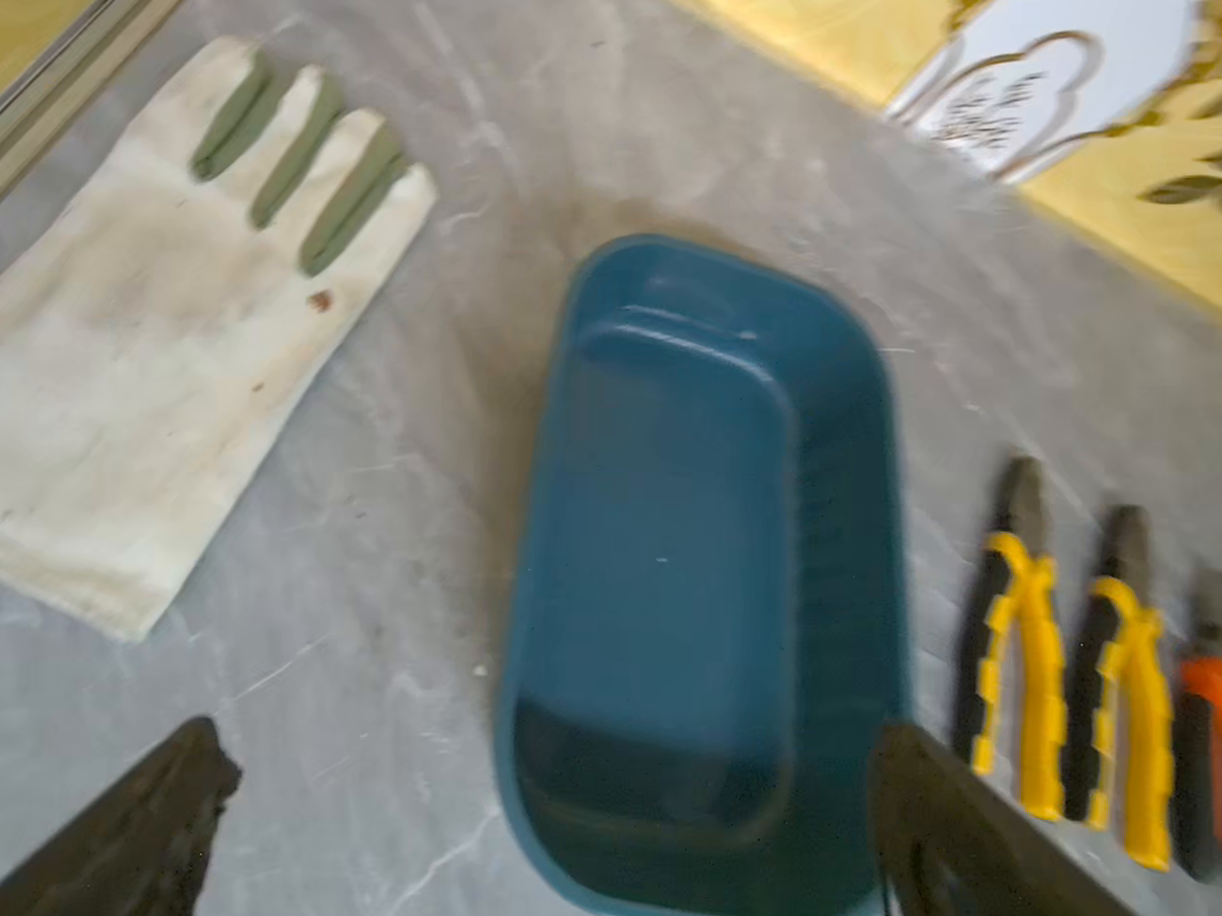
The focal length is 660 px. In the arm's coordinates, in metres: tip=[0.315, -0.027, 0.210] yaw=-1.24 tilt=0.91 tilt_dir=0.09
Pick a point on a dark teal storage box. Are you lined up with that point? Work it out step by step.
Dark teal storage box: pixel (696, 547)
Where the gripper would land if lowered straight down: (399, 713)
Gap right in the picture ≈ 0.136 m
Gap up in the picture ≈ 0.067 m
Picture right, in the arm's axes = (cos(yaw), sin(yaw)) = (cos(-1.24), sin(-1.24)) = (0.325, -0.946)
Picture up, in the arm's axes = (-sin(yaw), cos(yaw)) = (0.946, 0.325)
Move = gap right × picture right + gap up × picture up = 0.136 × (0.325, -0.946) + 0.067 × (0.946, 0.325) = (0.108, -0.107) m
Goal = tip + move = (0.315, -0.027) + (0.108, -0.107) = (0.423, -0.134) m
Length of the move = √(0.108² + (-0.107)²) = 0.152 m
Lined up (within 0.02 m)? 0.152 ≥ 0.02, so no
